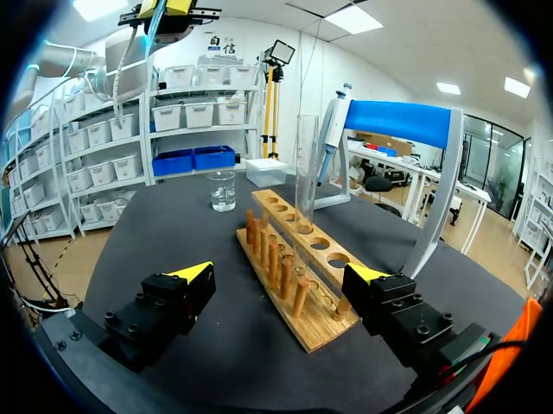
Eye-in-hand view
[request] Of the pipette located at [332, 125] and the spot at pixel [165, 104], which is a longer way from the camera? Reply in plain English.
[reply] That's the spot at pixel [165, 104].
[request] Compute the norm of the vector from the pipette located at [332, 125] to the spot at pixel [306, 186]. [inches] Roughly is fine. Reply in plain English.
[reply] Approximately 8 inches.
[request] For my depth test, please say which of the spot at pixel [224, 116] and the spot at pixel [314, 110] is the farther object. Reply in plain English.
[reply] The more distant is the spot at pixel [314, 110].
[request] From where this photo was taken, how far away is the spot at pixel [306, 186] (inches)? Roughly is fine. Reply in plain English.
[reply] Approximately 7 inches.
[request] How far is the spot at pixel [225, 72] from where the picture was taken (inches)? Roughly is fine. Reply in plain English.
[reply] Roughly 58 inches from the viewpoint.
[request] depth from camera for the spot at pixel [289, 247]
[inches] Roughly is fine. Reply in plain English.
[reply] Estimated at 11 inches.
